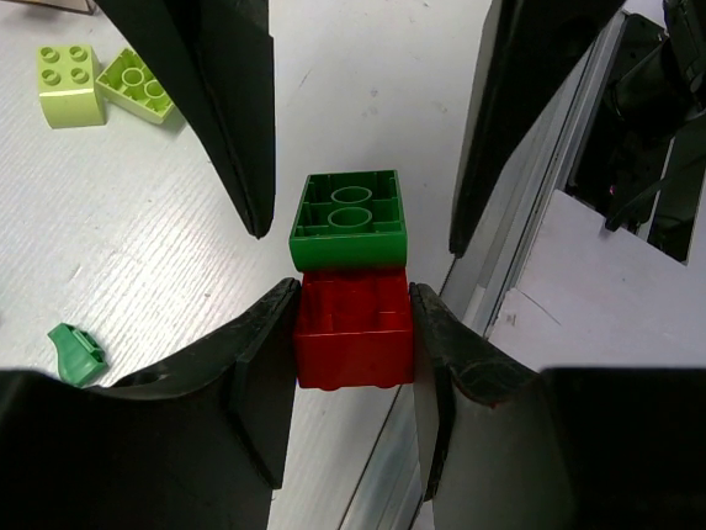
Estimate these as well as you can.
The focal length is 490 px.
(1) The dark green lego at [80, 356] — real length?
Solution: about 3.5 centimeters
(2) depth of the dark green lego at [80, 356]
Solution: about 26.4 centimeters
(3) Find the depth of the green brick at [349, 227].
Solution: about 13.8 centimeters
